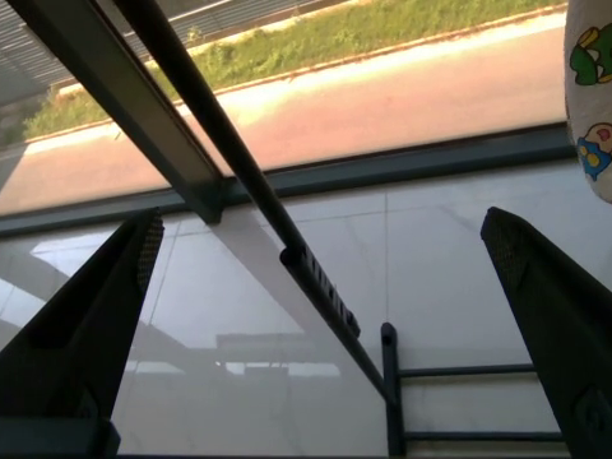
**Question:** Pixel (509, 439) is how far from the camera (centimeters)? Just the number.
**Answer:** 80.9

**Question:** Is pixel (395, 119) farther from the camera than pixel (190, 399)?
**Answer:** yes

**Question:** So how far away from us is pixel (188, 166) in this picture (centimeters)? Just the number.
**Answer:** 110.8

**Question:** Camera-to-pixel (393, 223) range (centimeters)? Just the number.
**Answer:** 106.7

